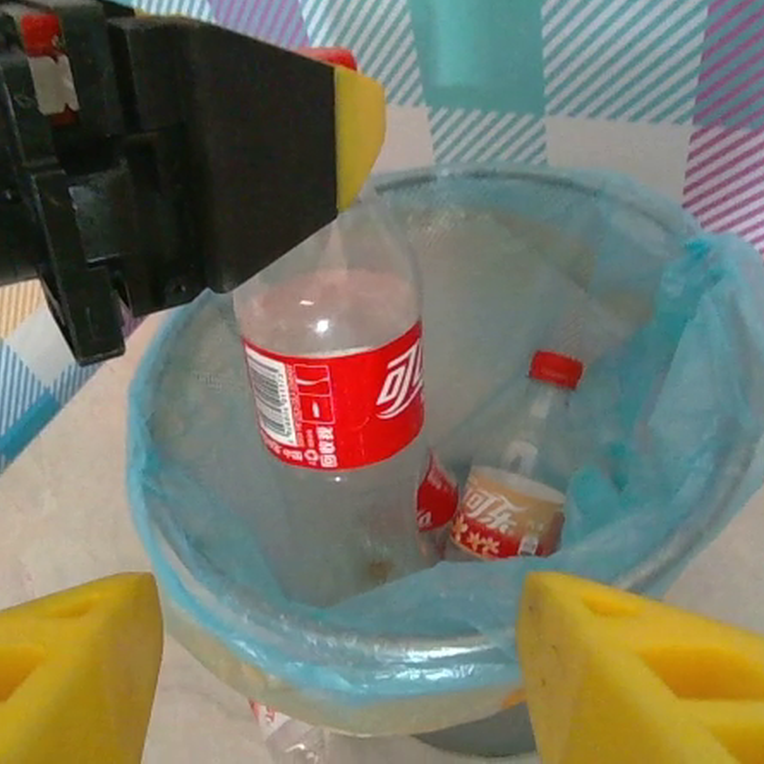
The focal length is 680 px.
<question>can u tell if the red cap at 551,368 is left or right of gripper
Tell me briefly.</question>
<answer>Relative to my fingers, the red cap at 551,368 is on my right.</answer>
